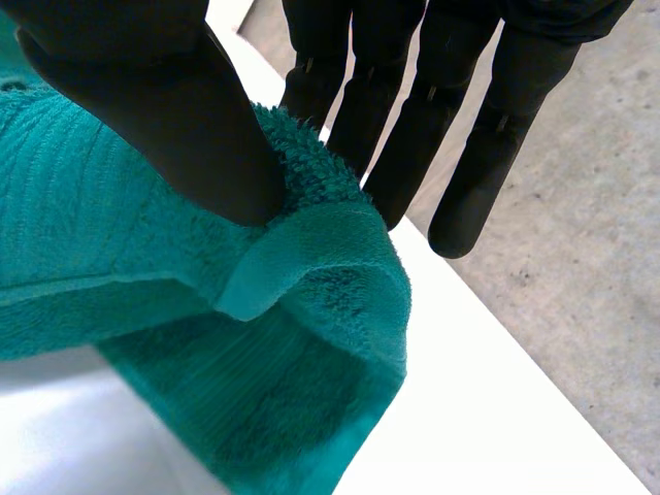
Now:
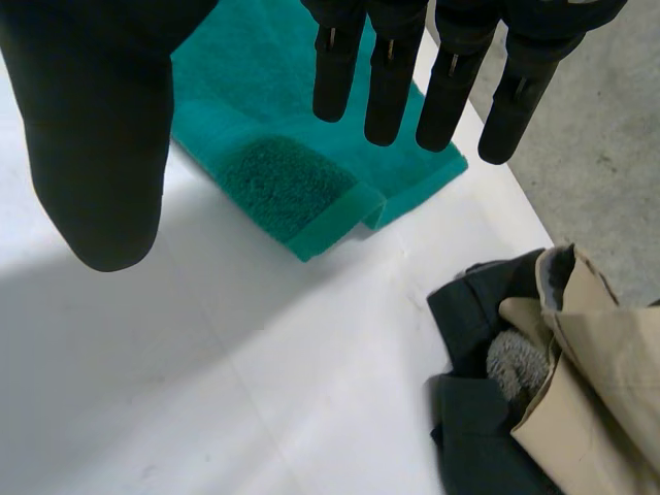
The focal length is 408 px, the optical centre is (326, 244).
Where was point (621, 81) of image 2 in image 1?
[651, 307]
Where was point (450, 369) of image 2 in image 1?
out of view
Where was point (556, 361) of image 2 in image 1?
out of view
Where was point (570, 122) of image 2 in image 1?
[612, 344]
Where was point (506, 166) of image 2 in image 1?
[556, 390]
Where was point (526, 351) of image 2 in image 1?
out of view
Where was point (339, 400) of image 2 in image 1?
out of view
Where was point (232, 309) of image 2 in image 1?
out of view
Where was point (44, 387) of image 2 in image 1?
out of view
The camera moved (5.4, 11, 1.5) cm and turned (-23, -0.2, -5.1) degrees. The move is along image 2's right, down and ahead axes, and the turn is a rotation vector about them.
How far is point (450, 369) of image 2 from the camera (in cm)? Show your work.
In image 1: out of view, so can't triangulate
Estimated depth ~ 30.4 cm
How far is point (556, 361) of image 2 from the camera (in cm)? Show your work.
In image 1: out of view, so can't triangulate
Estimated depth ~ 24.0 cm
